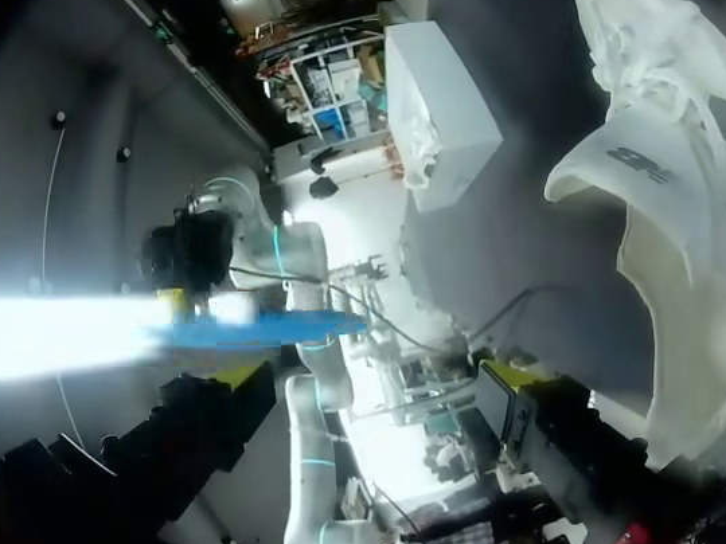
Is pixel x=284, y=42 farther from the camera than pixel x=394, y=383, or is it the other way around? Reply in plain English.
I'd go with pixel x=284, y=42.
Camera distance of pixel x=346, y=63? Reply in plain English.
Roughly 2.80 m.
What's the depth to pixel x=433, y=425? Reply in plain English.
That's 2.17 m.
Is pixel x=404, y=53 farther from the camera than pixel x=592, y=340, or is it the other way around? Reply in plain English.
Pixel x=404, y=53 is farther.
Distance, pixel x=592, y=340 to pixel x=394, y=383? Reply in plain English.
1.75 m
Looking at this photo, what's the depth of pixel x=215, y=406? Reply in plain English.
0.07 m, roughly.
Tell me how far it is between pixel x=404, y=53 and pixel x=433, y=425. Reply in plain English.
Close to 2.54 m.
